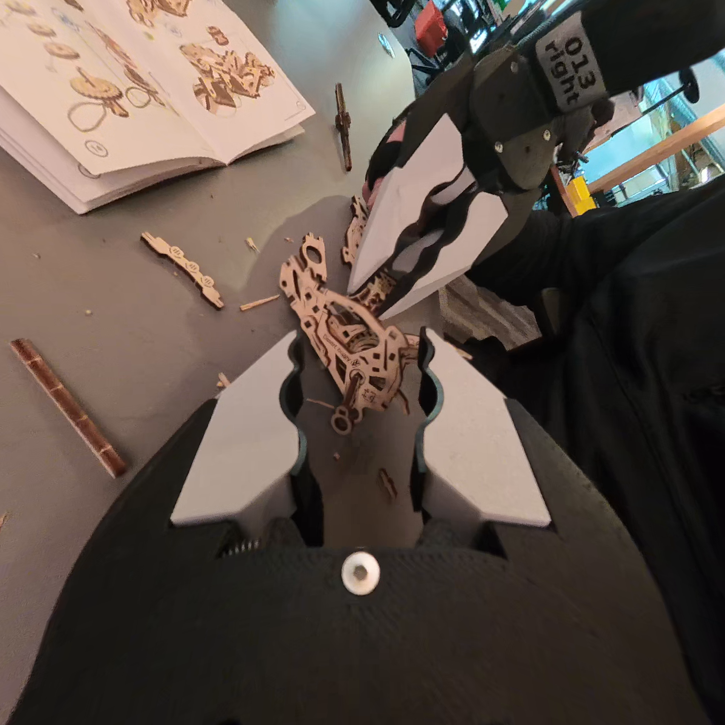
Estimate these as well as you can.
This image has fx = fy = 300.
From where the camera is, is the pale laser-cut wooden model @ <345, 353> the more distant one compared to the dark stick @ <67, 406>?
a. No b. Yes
b
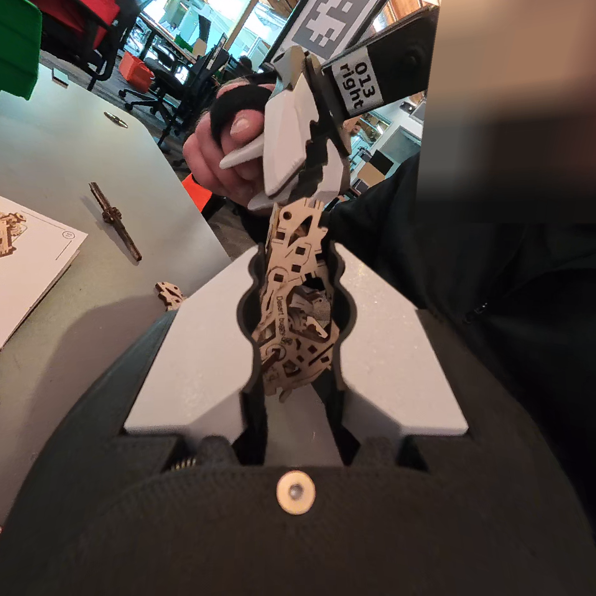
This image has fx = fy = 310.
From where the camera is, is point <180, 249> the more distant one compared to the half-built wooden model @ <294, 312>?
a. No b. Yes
b
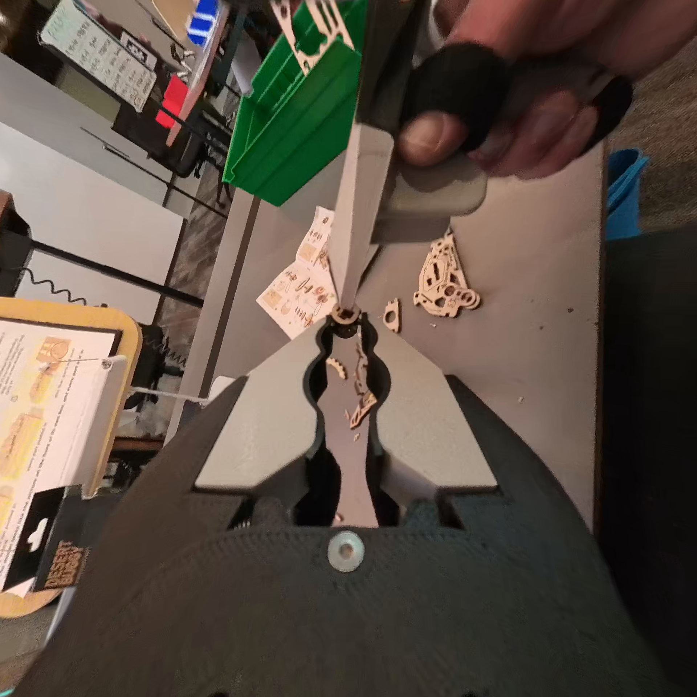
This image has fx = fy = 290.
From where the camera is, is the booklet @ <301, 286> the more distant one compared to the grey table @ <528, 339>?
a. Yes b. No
a
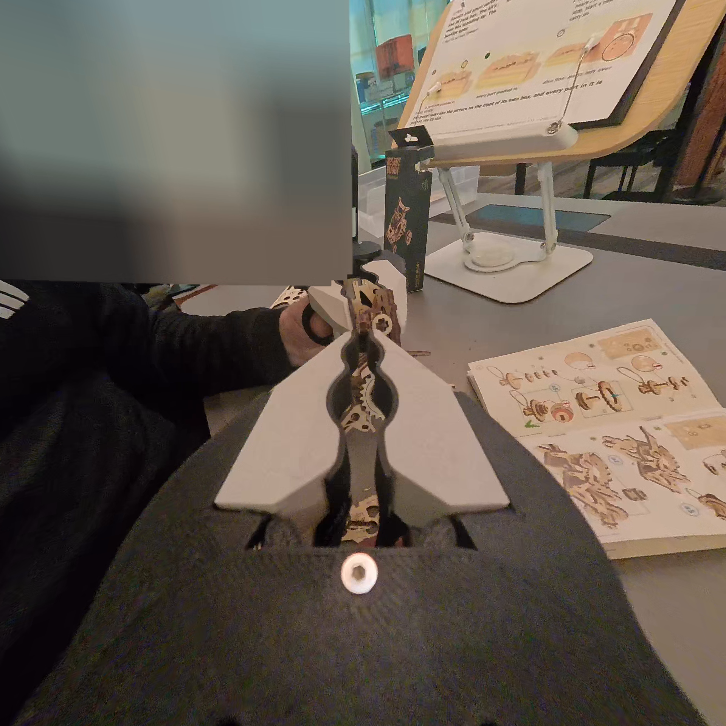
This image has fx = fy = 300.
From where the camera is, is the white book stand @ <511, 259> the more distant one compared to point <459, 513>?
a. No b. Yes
b
